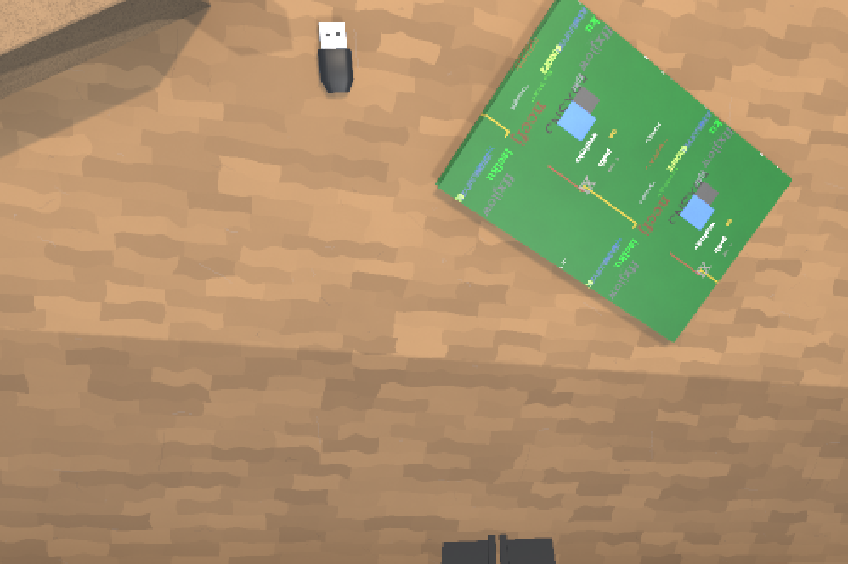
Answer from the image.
### how far in front of the tool tip is the plug at [335, 58], along the approach
In centimeters, please. Roughly is fine. Tell me briefly.
About 25 centimeters, forward only.

### You're looking through the wrist camera. How would you move to aim straight at the plug at [335, 58]? In centimeters, please. Roughly is fine. Answer in a sentence.
Adjust 7 centimeters left and 7 centimeters up.

### where's the book at [614, 172] from the tool tip, lateral vertical and depth
In centimeters, please. Roughly is fine. Answer in a sentence.
I'd say 7 centimeters right, 1 centimeter up and 27 centimeters forward.

### How far forward until the jaws are level with the spot at [471, 371]? In centimeters, please. Roughly is fine. Tell me briefly.
The spot at [471, 371]: 25 centimeters.

